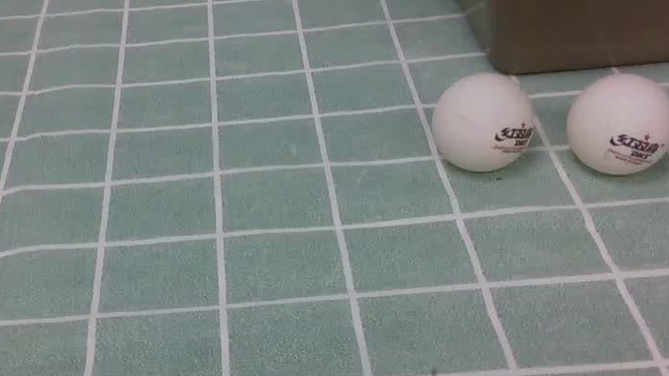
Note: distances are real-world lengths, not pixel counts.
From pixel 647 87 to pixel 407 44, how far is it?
0.437 feet

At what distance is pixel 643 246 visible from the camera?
1.114 ft

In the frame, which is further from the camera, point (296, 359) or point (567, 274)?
point (567, 274)

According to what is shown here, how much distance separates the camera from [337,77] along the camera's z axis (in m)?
0.430

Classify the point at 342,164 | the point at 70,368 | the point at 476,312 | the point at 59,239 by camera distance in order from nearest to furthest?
the point at 70,368 < the point at 476,312 < the point at 59,239 < the point at 342,164

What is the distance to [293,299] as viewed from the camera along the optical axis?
1.035ft

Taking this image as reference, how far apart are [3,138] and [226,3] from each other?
15.8cm

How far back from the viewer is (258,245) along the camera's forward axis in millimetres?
337

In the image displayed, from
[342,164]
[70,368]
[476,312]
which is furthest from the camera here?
[342,164]

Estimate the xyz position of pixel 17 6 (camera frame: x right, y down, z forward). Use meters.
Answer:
(-0.184, -0.106, 0.491)

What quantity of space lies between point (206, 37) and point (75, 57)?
0.070m

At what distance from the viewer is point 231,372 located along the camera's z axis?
11.39 inches

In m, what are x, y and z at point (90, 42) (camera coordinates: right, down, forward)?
(-0.131, -0.079, 0.458)

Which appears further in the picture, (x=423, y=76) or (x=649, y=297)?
(x=423, y=76)

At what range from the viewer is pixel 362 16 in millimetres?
476

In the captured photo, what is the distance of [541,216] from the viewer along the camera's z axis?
35.2 centimetres

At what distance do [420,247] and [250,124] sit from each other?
0.358ft

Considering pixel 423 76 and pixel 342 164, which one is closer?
pixel 342 164

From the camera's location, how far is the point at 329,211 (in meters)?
0.353

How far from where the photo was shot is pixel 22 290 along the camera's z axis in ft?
1.037

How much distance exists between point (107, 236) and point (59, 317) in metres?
0.045

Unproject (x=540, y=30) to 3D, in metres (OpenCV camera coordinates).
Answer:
(0.091, -0.070, 0.405)

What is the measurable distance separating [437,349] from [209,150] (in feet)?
0.476
